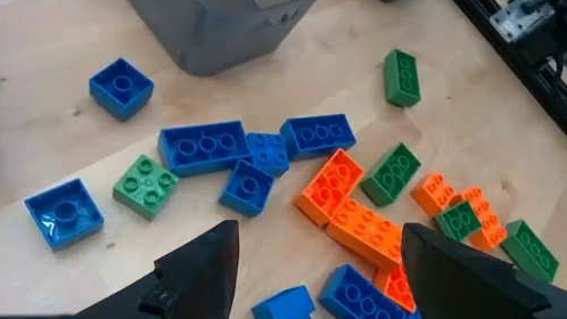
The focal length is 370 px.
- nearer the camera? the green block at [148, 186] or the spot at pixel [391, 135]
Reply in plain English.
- The closer one is the green block at [148, 186].
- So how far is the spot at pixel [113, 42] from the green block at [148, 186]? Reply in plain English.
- About 14 cm apart.
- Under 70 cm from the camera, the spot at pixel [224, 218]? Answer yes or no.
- yes
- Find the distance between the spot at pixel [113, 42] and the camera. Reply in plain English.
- Roughly 31 cm from the viewpoint.
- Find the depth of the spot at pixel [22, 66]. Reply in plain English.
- 27 cm, roughly.
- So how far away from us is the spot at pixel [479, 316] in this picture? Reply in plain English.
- Estimated at 7 cm.
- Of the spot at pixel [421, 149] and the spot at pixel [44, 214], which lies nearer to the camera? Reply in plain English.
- The spot at pixel [44, 214] is in front.
